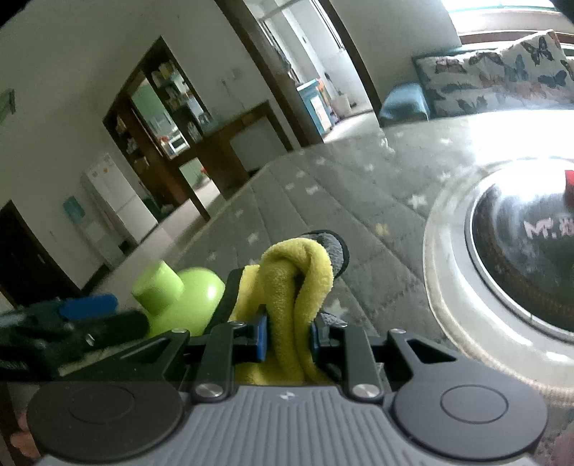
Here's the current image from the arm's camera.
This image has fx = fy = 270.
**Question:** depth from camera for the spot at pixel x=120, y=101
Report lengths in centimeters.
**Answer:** It's about 291.4 cm away.

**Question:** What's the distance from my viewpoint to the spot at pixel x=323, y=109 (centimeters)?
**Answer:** Maybe 303.7 cm.

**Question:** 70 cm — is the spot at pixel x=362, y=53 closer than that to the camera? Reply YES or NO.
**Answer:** NO

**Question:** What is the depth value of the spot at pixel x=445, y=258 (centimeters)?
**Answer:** The spot at pixel x=445, y=258 sits about 19.8 cm away.

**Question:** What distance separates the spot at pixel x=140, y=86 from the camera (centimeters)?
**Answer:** Roughly 288.0 cm from the viewpoint.

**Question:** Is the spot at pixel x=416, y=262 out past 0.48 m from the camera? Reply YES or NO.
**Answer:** NO

